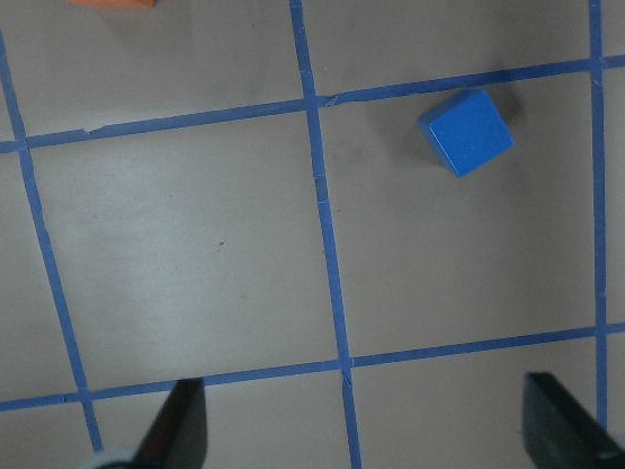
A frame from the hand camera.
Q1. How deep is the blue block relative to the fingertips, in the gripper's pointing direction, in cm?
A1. 24.2 cm

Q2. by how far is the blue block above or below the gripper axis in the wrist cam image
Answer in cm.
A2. up: 8.2 cm

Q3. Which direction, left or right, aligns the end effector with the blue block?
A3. right

